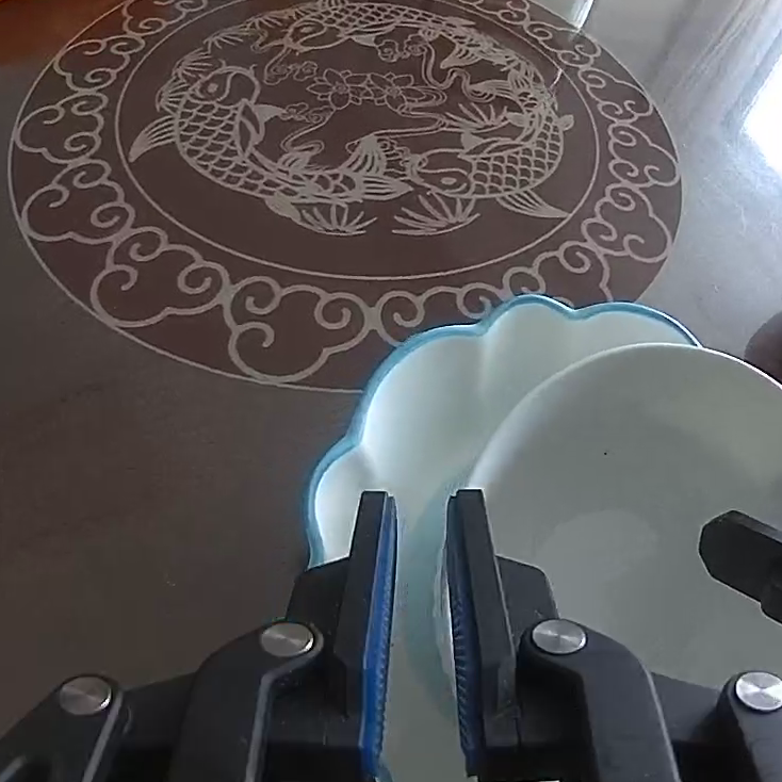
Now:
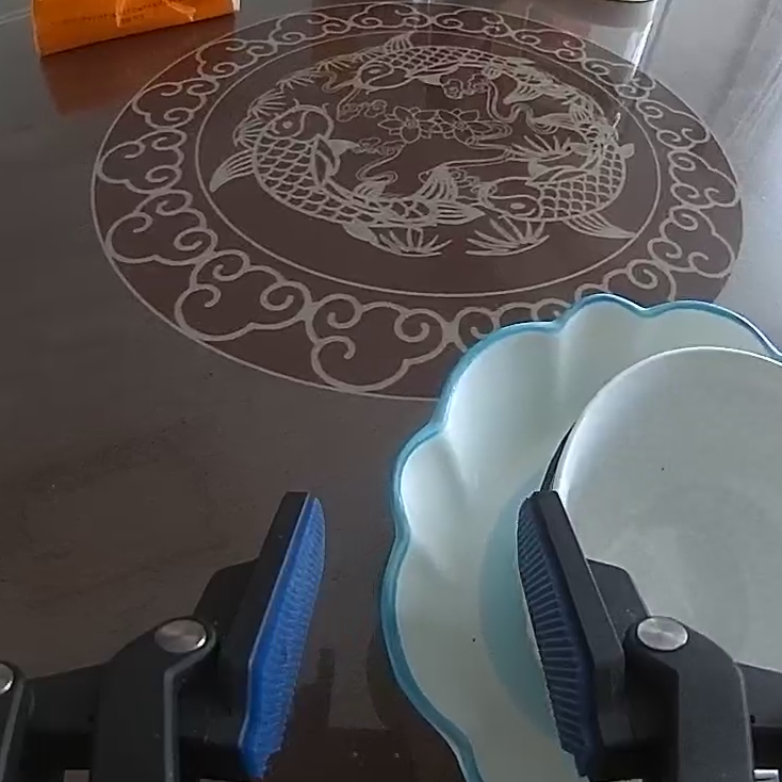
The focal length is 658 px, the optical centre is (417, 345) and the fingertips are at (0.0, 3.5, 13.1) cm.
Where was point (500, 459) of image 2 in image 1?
[419, 464]
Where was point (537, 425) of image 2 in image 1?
[459, 427]
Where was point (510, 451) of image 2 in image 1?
[431, 455]
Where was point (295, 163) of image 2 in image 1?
[218, 130]
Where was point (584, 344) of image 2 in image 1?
[510, 346]
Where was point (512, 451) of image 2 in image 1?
[433, 454]
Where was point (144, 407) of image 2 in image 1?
[59, 399]
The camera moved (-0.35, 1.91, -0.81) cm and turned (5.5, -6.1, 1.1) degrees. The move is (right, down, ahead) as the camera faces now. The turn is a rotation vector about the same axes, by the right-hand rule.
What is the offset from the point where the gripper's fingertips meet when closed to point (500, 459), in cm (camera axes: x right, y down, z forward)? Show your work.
Match in image 1: (419, 464)
Lens distortion: small
Corrected for the turn = (419, 464) rotated by (-5.5, 6.1, -1.1) degrees = (493, 531)
Disparity in y = 531 - 459 = 72 px
Pixels from centre = 531 - 345 = 186 px
Depth = (focal length * move down - pixels from centre * move ahead) / disparity = (658 * 1.91 - 186 * (-0.81)) / 72 = (1256.78 - (-150.66)) / 72 = 1407.44 / 72 = 19.5 cm
Right of the camera = (x - centre x) * depth / focal length = (500 - 417) * 19.5 / 658 = 2.5 cm
Down from the camera = (y - centre y) * depth / focal length = (459 - 345) * 19.5 / 658 = 3.4 cm
Offset = (right, down, depth) - fingertips = (2.5, 3.4, 19.5) - (0.0, 3.5, 13.1) = (2.5, -0.1, 6.4) cm
If I closed now, would that point be between the fingertips? no
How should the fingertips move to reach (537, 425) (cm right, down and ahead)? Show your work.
Match in image 1: (459, 427)
Lens distortion: small
Corrected for the turn = (459, 427) rotated by (-5.5, 6.1, -1.1) degrees = (534, 492)
Disparity in y = 492 - 425 = 67 px
Pixels from centre = 492 - 345 = 147 px
Depth = (focal length * move down - pixels from centre * move ahead) / disparity = (658 * 1.91 - 147 * (-0.81)) / 67 = (1256.78 - (-119.07)) / 67 = 1375.85 / 67 = 20.5 cm
Right of the camera = (x - centre x) * depth / focal length = (537 - 417) * 20.5 / 658 = 3.7 cm
Down from the camera = (y - centre y) * depth / focal length = (425 - 345) * 20.5 / 658 = 2.5 cm
Offset = (right, down, depth) - fingertips = (3.7, 2.5, 20.5) - (0.0, 3.5, 13.1) = (3.7, -1.0, 7.4) cm
If I closed now, would that point be between the fingertips? no
